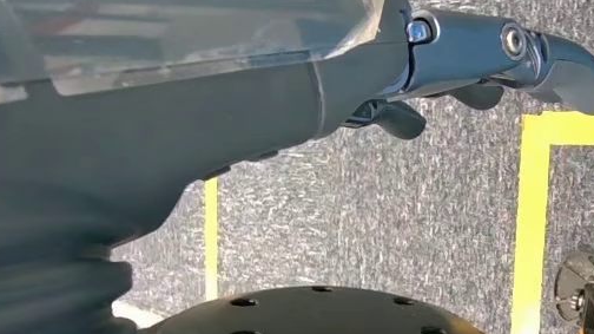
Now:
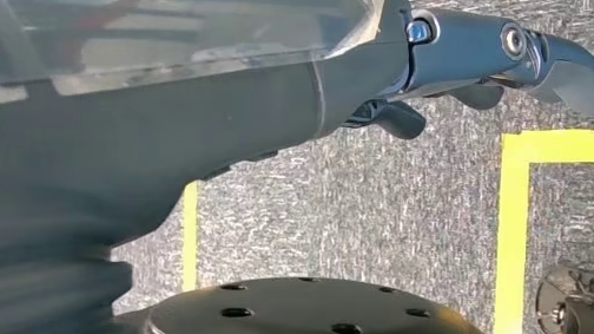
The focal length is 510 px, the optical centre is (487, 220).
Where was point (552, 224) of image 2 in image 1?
[572, 208]
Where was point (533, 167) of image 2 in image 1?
[553, 149]
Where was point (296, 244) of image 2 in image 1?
[315, 223]
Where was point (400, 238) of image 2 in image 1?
[418, 220]
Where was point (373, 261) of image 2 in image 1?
[391, 241]
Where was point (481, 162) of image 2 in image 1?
[500, 143]
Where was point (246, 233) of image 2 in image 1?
[266, 211]
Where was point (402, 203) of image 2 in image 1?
[420, 184]
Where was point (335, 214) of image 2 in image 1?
[353, 193]
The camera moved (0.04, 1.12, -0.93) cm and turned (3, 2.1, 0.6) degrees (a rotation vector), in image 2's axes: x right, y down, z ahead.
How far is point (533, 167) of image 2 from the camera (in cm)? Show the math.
Match in image 1: (553, 149)
Lens distortion: small
Without the rotation = (553, 149) rotated by (-3, -2.1, -0.6) degrees = (533, 176)
Disparity in y = 176 − 167 = 9 px, too small to triangulate
Estimated depth ≈ 60.8 cm
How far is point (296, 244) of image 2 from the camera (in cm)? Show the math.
Match in image 1: (315, 223)
Lens distortion: small
Without the rotation = (315, 223) rotated by (-3, -2.1, -0.6) degrees = (294, 252)
Disparity in y = 252 − 244 = 8 px, too small to triangulate
Estimated depth ≈ 77.0 cm
